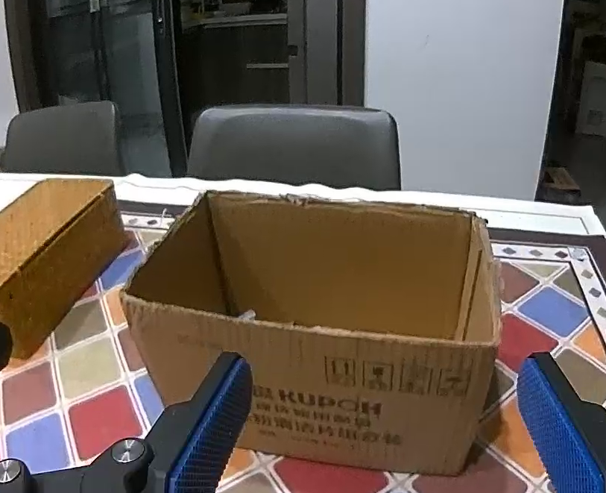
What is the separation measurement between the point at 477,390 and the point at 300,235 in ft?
0.651

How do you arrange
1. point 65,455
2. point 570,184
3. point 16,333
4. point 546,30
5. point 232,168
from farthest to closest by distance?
point 570,184 → point 546,30 → point 232,168 → point 16,333 → point 65,455

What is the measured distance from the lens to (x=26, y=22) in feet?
5.239

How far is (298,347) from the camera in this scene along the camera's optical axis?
0.250 metres

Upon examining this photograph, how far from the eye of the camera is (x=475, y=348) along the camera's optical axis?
0.722ft

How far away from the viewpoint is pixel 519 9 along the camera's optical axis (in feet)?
3.605

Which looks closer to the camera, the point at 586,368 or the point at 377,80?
the point at 586,368

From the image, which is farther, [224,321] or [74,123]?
[74,123]

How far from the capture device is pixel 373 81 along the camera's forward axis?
4.411 feet

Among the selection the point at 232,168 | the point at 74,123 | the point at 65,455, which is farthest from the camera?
the point at 74,123

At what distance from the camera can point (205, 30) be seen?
10.811 ft

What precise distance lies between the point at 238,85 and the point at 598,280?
337.8 cm

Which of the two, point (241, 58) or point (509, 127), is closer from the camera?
point (509, 127)

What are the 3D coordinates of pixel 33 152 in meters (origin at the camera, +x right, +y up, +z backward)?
(-0.659, 0.213, -0.955)

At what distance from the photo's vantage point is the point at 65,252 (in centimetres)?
49.2

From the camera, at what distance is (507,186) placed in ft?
4.628

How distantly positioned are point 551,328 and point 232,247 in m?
0.329

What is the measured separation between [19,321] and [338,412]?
361 millimetres

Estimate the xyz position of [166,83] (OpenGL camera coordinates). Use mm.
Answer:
(-534, 603, -1616)

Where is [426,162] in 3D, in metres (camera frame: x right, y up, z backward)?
(0.398, 0.274, -1.439)

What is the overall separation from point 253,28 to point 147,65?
1.858 metres

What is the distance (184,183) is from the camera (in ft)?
2.561

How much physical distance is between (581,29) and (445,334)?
354.5 centimetres
